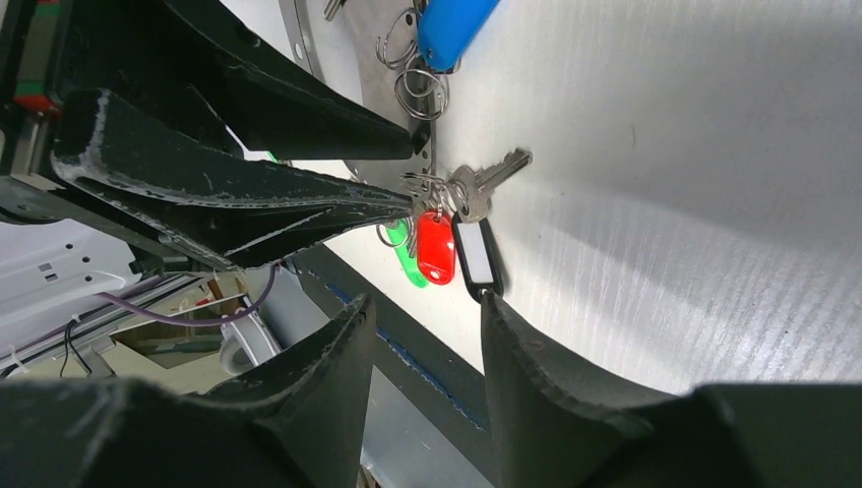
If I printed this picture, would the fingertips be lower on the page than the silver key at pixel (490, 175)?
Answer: Yes
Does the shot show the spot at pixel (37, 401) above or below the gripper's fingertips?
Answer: Below
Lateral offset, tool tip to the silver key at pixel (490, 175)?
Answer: Right 25 millimetres
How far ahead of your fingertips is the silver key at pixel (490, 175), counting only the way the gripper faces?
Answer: 56 millimetres
